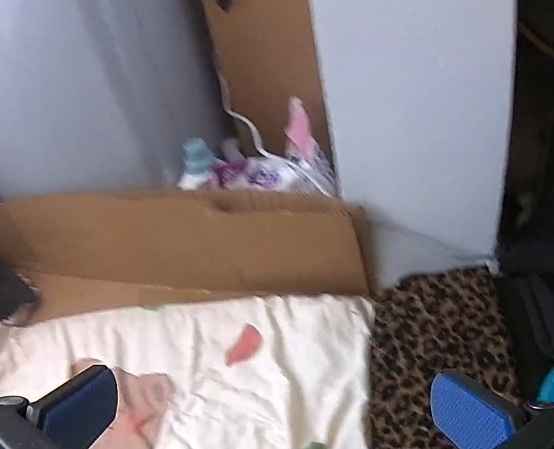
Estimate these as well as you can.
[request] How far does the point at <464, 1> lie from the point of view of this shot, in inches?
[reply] 19.9 inches.
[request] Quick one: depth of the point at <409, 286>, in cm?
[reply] 75.2 centimetres.
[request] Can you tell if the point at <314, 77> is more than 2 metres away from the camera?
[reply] No.
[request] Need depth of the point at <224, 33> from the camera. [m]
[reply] 0.914 metres.
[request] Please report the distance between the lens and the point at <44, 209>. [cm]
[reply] 92.4 centimetres.
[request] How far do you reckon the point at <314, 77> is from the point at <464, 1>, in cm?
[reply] 47.5 centimetres.
